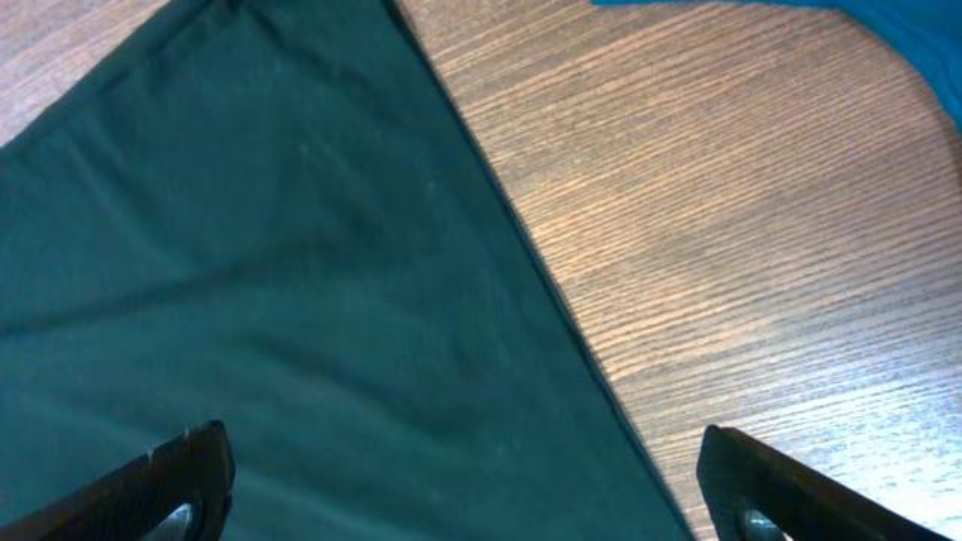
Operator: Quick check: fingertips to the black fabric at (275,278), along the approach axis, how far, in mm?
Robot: 154mm more.
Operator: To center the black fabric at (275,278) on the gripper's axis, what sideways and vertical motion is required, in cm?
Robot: Move the gripper 10cm left and 4cm down.
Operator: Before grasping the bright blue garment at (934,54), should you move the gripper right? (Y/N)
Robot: Y.
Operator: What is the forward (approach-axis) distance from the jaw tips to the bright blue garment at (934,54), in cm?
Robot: 13cm ahead.
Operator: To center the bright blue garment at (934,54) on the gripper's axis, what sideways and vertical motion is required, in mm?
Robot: The gripper should go 170mm right and 69mm up.
